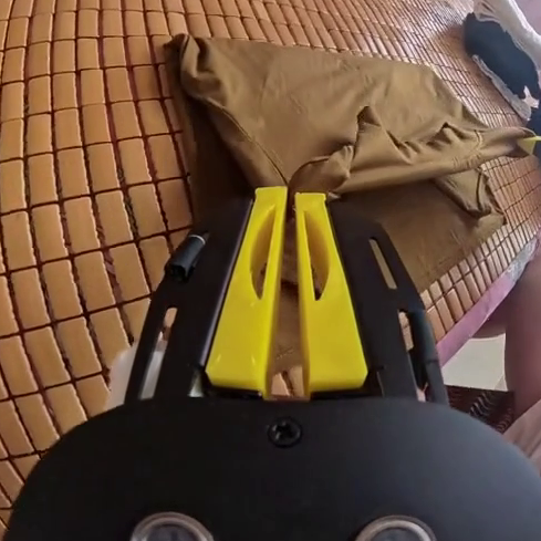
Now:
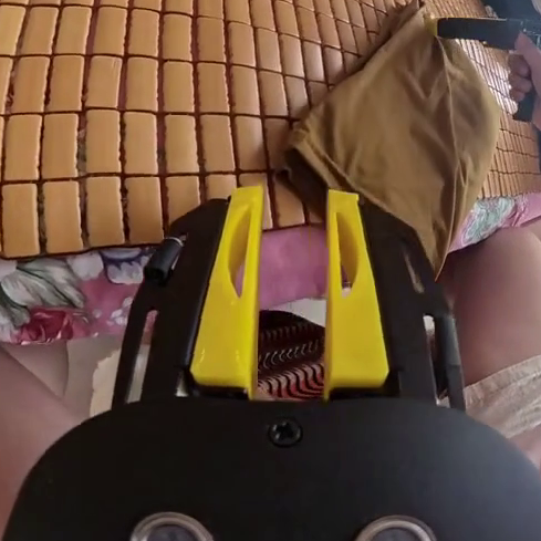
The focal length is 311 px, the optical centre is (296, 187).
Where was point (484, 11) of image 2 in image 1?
[472, 63]
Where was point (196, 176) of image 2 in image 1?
hidden
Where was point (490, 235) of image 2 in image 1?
[523, 273]
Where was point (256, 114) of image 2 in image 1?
hidden
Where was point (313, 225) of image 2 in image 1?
hidden
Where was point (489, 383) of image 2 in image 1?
out of view
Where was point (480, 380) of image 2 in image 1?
out of view
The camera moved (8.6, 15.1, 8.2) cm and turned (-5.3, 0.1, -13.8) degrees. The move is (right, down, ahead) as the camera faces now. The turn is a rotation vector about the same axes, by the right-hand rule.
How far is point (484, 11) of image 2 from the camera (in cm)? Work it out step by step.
Match in image 1: (472, 63)
Lens distortion: too large to triangulate
Estimated depth ~ 61.2 cm
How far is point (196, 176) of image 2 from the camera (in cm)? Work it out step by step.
Match in image 1: hidden, so can't triangulate
Estimated depth ~ 19.1 cm
